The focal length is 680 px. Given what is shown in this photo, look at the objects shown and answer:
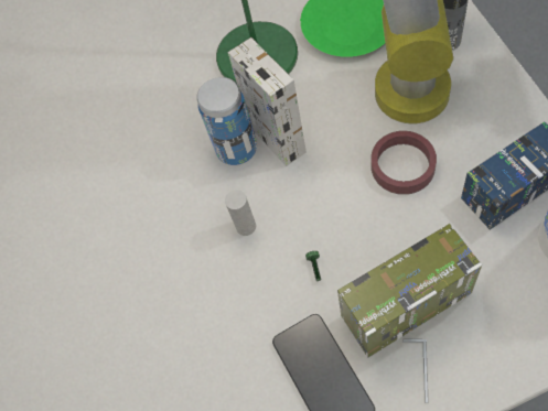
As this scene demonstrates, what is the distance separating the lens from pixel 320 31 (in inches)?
43.85

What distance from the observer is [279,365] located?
87.8cm

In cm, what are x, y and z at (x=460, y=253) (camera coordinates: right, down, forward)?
(22.5, 5.9, 80.6)

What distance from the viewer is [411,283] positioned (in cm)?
79.7

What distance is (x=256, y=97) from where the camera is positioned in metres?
0.913

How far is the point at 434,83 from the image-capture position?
0.992 meters

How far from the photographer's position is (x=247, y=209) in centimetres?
91.3

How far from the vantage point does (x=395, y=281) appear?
801 mm

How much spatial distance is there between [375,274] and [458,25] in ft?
1.459

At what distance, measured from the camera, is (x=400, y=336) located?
86.7 cm

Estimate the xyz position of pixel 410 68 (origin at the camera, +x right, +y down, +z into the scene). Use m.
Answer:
(0.187, -0.187, 0.910)

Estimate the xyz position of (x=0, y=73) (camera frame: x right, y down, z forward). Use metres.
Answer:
(-0.459, -0.223, 1.167)

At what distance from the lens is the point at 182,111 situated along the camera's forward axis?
3.550 feet
